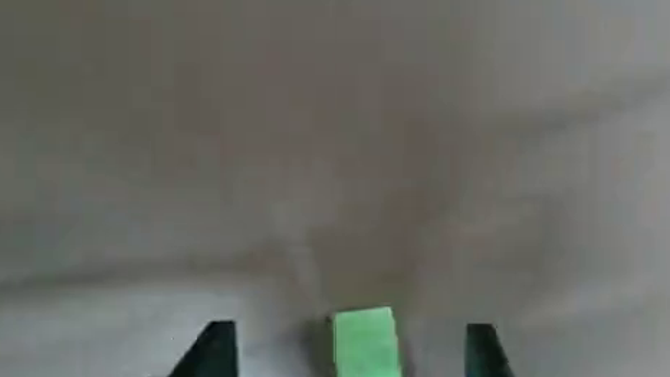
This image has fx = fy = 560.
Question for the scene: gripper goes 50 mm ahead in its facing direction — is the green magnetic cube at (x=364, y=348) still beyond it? no
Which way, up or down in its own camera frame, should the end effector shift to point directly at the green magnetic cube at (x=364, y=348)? down
